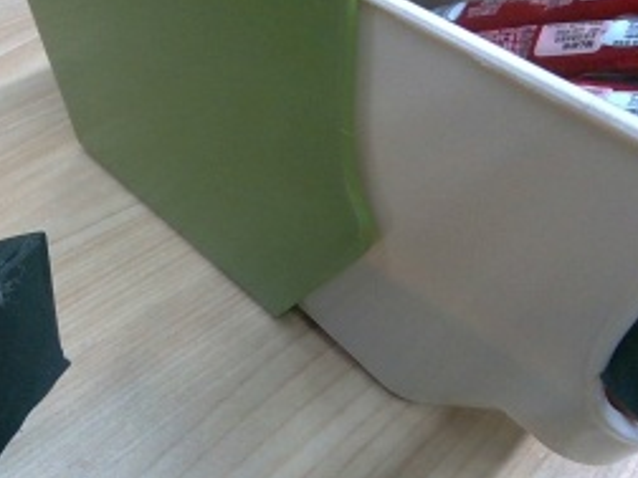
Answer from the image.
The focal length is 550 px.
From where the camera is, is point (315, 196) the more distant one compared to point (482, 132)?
Yes.
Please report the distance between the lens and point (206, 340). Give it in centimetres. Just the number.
17.4
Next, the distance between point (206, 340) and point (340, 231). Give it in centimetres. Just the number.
7.5
